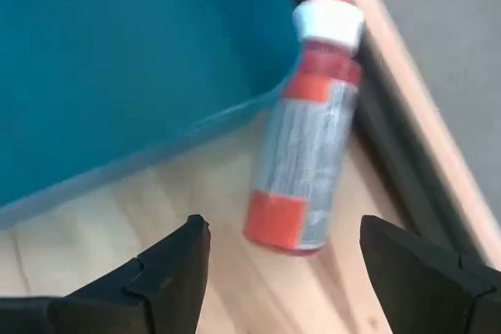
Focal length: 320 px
the red bottle at pixel [303, 145] along-axis offset from fingertips (centimeters)	2.5
